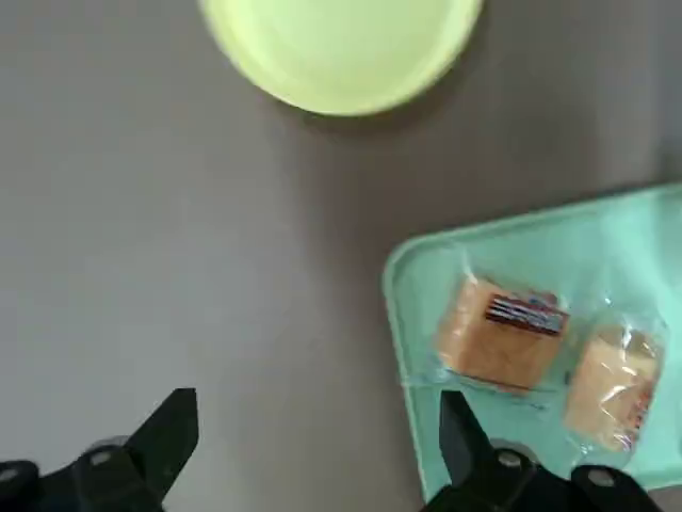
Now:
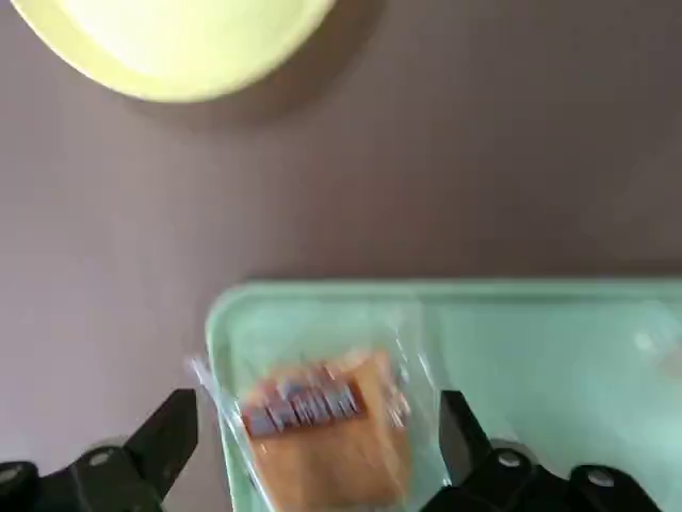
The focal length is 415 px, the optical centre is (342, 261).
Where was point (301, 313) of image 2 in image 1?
[447, 254]
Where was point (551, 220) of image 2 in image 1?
[602, 158]
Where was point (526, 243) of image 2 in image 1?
[590, 176]
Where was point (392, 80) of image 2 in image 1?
[493, 84]
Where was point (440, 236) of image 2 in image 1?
[535, 181]
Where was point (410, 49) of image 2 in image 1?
[503, 62]
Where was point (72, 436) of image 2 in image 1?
[263, 401]
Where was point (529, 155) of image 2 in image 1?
[583, 119]
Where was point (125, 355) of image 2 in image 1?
[308, 320]
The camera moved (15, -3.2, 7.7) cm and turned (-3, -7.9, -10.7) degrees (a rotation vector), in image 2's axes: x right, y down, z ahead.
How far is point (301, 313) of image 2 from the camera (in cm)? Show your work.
In image 1: (447, 254)
Lens distortion: small
With the camera's turn undone = (447, 254) rotated by (3, 7.9, 10.7) degrees = (512, 258)
Shift in x = 512 - 301 = 211 px
Pixels from centre = 512 - 342 = 170 px
Depth = (focal length · move right - pixels from centre · move ahead) / shift = (415 · 15 - 170 · 7.7) / 211 = (6225 - 1309) / 211 = 4916 / 211 = 23.3 cm
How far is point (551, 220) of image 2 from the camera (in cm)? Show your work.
In image 1: (602, 158)
Lens distortion: small
With the camera's turn undone = (602, 158) rotated by (3, 7.9, 10.7) degrees = (713, 184)
Shift in x = 713 - 551 = 162 px
Pixels from centre = 713 - 342 = 371 px
Depth = (focal length · move right - pixels from centre · move ahead) / shift = (415 · 15 - 371 · 7.7) / 162 = (6225 - 2856.7) / 162 = 3368.3 / 162 = 20.8 cm
